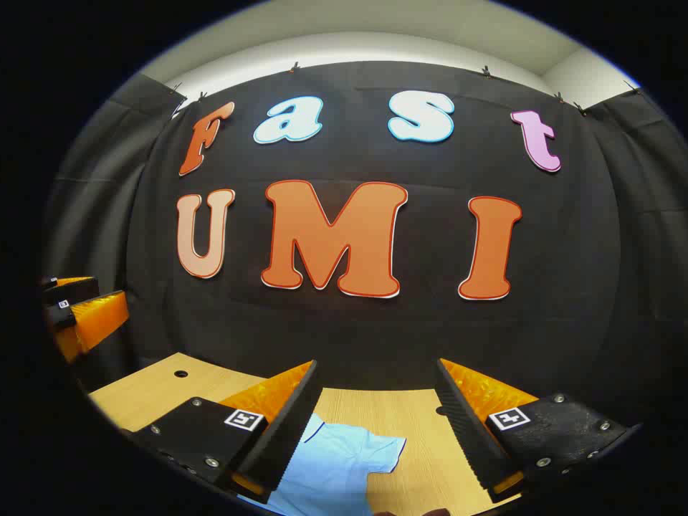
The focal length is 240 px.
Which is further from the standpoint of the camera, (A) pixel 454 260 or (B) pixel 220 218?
(B) pixel 220 218

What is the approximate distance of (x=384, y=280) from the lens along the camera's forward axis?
0.537 metres

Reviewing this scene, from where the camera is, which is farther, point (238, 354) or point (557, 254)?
point (238, 354)

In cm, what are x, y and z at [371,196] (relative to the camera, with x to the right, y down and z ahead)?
(6.2, -16.7, 52.5)

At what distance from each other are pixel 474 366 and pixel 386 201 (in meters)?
0.593

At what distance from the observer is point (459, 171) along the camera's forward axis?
19.86 inches

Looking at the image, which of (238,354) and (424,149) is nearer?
(424,149)

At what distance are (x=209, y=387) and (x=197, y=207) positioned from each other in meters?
0.613

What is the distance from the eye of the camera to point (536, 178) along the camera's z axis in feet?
1.552

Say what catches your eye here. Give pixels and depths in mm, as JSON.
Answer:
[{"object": "table", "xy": [374, 408], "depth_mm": 493}]

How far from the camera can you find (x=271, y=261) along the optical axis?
0.563 meters

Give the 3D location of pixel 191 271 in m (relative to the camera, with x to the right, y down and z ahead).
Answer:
(-0.484, 0.042, 0.610)

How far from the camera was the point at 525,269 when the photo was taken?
0.487m

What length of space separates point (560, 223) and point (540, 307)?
0.303m

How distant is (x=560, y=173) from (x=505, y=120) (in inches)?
10.73

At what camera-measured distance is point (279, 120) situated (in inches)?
22.41

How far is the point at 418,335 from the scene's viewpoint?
54.8cm

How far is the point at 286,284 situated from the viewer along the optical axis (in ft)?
1.858
